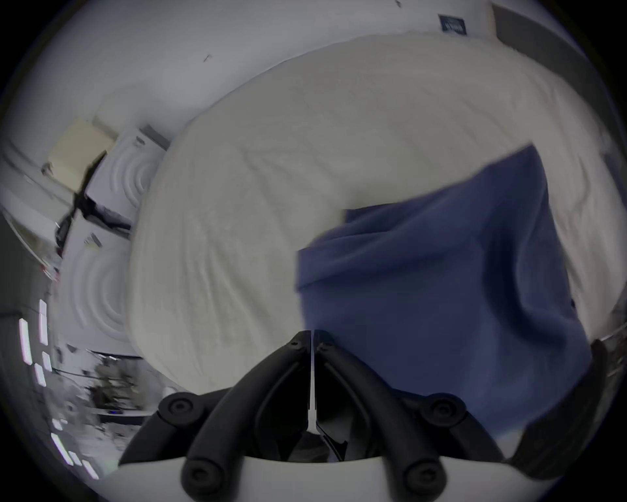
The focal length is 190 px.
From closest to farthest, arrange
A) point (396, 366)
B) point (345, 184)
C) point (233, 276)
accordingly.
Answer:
point (396, 366) < point (345, 184) < point (233, 276)

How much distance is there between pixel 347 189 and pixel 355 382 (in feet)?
0.521

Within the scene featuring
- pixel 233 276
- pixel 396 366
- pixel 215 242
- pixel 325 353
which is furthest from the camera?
pixel 215 242

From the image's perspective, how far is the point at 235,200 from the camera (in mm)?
238

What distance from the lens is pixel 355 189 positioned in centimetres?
16.8

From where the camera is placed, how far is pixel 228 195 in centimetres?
25.0

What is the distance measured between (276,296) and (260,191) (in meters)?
0.133

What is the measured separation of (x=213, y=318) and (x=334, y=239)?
178 millimetres

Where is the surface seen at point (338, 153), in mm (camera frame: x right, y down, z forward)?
(27, -111, 189)

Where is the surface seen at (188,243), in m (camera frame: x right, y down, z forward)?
(-0.211, -0.014, 0.267)

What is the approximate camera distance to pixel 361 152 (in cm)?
17.7

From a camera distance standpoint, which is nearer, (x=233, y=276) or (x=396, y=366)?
(x=396, y=366)

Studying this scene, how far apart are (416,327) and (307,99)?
1.181 feet

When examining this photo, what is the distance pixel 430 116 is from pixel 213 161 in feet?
1.246

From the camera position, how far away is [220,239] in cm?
22.9

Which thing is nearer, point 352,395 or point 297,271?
point 352,395

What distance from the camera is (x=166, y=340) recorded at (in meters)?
0.245

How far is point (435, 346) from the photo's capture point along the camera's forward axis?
0.121 m

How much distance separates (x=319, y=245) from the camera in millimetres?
163

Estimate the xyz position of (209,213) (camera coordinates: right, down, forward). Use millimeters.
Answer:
(-164, -61, 260)

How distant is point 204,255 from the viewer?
0.778 feet

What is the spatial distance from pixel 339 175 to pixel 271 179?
8.8cm
